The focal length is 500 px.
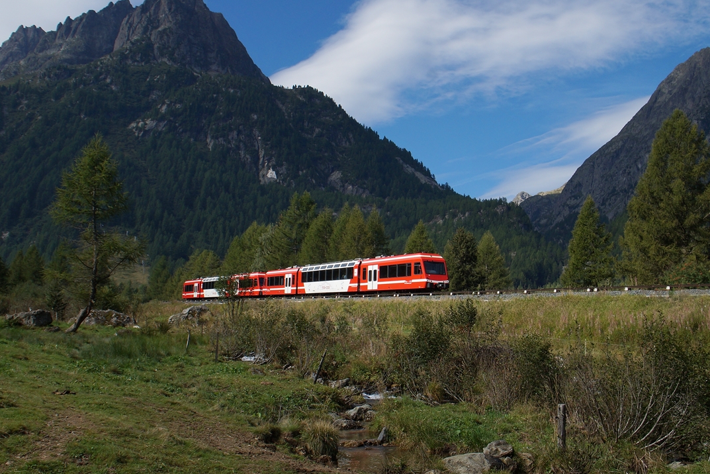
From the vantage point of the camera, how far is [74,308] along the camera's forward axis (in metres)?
40.3

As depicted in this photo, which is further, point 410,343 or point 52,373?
point 410,343

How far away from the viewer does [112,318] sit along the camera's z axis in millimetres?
34046

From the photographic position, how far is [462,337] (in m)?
20.2

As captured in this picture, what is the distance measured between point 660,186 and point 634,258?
6.07 metres

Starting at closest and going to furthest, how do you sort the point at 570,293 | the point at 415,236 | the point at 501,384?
the point at 501,384 < the point at 570,293 < the point at 415,236

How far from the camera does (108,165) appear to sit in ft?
103

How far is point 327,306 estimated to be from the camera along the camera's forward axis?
1468 inches

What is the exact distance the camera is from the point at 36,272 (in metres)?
74.2

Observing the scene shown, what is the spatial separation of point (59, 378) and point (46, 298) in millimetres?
30939

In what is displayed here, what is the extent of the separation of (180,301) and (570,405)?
6539 cm

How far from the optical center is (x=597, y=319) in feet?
74.7

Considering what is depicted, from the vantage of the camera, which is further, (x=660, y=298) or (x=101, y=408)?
(x=660, y=298)

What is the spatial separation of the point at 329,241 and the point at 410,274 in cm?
3442

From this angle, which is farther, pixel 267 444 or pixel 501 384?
pixel 501 384

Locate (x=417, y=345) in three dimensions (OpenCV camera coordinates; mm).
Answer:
(2541, 4407, 20349)

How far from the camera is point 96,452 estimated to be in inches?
369

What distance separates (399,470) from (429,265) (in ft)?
85.3

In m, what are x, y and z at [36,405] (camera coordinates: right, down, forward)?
(-6.97, 3.68, 11.14)

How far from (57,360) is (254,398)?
22.1 ft

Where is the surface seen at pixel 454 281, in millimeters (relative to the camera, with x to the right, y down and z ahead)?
(12346, 5435, 61387)

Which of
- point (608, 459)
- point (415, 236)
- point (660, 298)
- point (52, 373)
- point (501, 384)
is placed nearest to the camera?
point (608, 459)

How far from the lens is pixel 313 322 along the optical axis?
89.0ft
